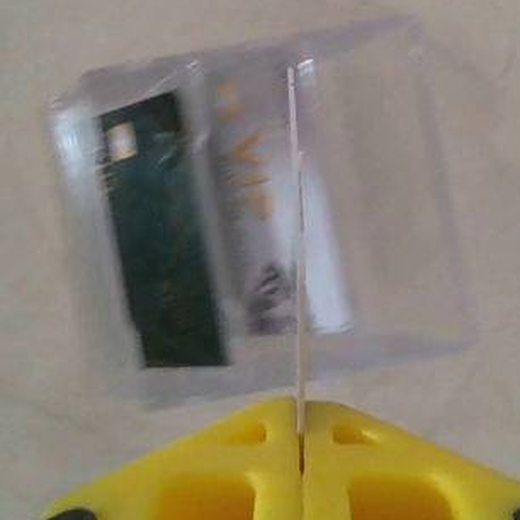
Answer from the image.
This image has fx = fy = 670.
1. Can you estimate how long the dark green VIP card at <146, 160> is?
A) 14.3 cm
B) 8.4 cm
B)
